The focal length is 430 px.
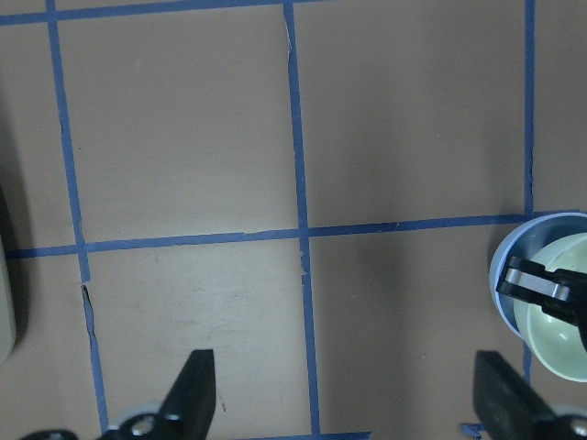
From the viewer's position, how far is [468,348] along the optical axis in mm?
474

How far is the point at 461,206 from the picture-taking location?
0.452 meters

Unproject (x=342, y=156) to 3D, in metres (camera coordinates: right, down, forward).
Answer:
(0.049, -0.069, 0.445)

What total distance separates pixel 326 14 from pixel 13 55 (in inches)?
12.73

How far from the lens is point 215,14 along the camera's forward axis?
0.427 metres

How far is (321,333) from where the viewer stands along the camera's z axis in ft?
1.547

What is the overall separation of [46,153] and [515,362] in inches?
22.02

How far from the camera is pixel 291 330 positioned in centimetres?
47.1

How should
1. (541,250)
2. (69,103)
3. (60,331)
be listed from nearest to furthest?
(541,250) < (69,103) < (60,331)

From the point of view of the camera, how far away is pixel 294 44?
0.431 m

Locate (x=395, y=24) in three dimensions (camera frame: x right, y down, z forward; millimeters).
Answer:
(100, -199, 427)

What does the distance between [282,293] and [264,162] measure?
0.143 meters

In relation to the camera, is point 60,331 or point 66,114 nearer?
point 66,114

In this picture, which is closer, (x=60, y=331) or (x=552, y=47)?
(x=552, y=47)

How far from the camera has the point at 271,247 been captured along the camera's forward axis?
1.504ft

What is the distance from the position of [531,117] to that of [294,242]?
0.278 meters

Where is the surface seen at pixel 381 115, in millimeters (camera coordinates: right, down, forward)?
(88, -110, 440)

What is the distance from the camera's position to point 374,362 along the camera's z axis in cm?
47.6

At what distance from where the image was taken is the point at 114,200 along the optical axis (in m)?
0.453

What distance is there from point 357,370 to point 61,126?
413mm

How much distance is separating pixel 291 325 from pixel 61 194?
284 millimetres

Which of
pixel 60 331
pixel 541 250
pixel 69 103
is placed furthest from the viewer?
pixel 60 331
